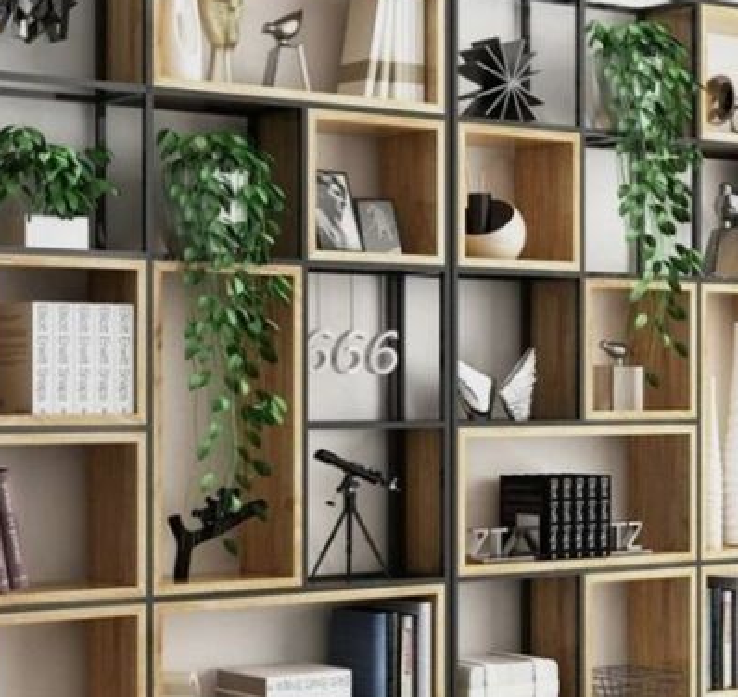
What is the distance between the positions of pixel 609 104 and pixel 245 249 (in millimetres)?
1314

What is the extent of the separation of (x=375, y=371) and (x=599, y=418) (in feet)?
2.17

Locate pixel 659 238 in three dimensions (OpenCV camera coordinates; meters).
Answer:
(0.81, -0.31, 5.87)

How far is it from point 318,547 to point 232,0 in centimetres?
140

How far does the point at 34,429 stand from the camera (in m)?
4.55

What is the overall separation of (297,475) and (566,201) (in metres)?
1.14

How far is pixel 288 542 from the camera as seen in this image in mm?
5031

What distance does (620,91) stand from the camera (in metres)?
5.64

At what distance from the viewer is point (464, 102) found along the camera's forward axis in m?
5.55

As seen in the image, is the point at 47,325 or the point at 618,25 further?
the point at 618,25

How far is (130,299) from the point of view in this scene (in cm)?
479

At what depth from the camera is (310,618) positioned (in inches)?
209

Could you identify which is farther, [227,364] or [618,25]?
[618,25]

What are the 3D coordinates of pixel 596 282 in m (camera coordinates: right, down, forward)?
(0.61, -0.18, 5.62)

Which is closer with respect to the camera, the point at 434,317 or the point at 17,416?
the point at 17,416

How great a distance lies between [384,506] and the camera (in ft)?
17.9

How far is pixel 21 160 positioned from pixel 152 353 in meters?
0.54

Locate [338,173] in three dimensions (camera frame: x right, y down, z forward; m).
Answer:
(-0.08, -0.44, 5.26)

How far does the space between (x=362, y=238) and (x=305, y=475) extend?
0.64 meters

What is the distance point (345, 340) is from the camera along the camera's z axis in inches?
207

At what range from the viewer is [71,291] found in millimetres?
4933
